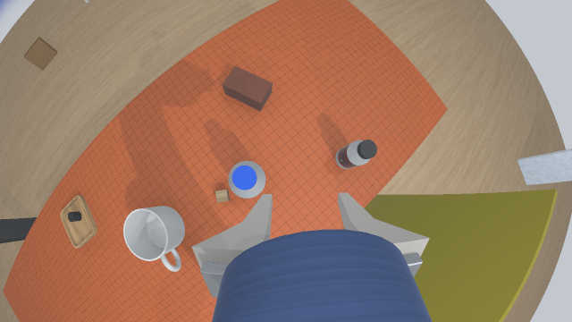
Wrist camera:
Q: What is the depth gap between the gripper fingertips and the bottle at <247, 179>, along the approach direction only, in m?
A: About 0.121 metres.
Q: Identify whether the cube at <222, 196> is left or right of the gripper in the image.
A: Left.
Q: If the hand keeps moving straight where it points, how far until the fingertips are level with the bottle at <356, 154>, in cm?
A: About 21.3 centimetres.
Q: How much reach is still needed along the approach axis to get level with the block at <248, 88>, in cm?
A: About 30.3 centimetres.
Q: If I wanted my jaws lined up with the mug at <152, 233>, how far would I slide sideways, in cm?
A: Left 27.7 centimetres.
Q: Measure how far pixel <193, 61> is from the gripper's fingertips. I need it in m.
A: About 0.444 metres.
